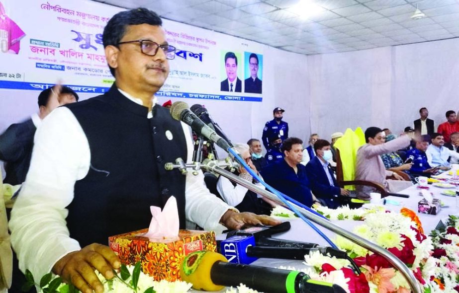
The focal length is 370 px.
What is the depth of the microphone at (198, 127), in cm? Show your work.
Opposite edges: (172, 103), (226, 151)
Real size across the line of sight ≈ 20.3 cm
Size in pixels = √((226 − 172)² + (151 − 103)²) = 72 px
Depth = focal length × real size / size in pixels = 370 × 20.3 / 72 = 104.3 cm
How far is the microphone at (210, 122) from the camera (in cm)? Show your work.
Opposite edges: (190, 106), (233, 146)
Real size across the line of sight ≈ 17.4 cm
Size in pixels = √((233 − 190)² + (146 − 106)²) = 59 px
Depth = focal length × real size / size in pixels = 370 × 17.4 / 59 = 109.1 cm
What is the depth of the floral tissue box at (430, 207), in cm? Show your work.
Opposite edges: (417, 206), (440, 206)
Real size across the line of sight ≈ 15.5 cm
Size in pixels = 440 − 417 = 23 px
Depth = focal length × real size / size in pixels = 370 × 15.5 / 23 = 249.3 cm
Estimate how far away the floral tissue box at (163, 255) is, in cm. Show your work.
Opposite edges: (109, 246), (217, 250)
Real size across the line of sight ≈ 25.0 cm
Size in pixels = √((217 − 109)² + (250 − 246)²) = 108 px
Depth = focal length × real size / size in pixels = 370 × 25.0 / 108 = 85.6 cm
